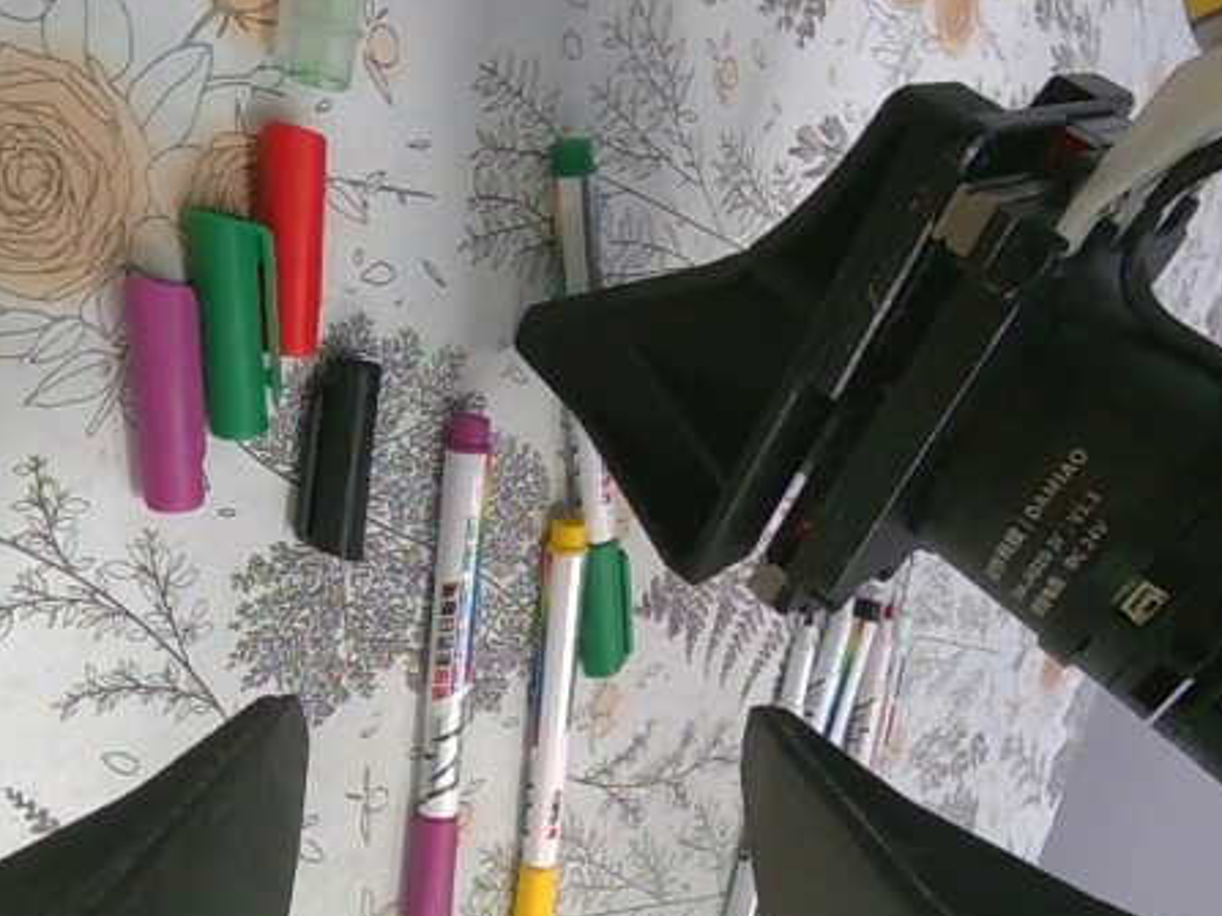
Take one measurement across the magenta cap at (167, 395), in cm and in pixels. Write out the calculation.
Real size ≈ 4.1 cm
Edge pixels: (159, 280), (177, 512)
Size in pixels = √((177 − 159)² + (512 − 280)²) = 233 px
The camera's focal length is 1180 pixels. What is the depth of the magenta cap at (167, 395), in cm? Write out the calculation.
Distance from the camera = focal length × real size / size in pixels = 1180 × 4.1 / 233 = 20.8 cm
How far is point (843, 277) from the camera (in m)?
0.194
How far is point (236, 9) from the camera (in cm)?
20.5
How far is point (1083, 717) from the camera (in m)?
0.740
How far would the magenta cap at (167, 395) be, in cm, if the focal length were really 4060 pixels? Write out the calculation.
Distance from the camera = focal length × real size / size in pixels = 4060 × 4.1 / 233 = 71.4 cm
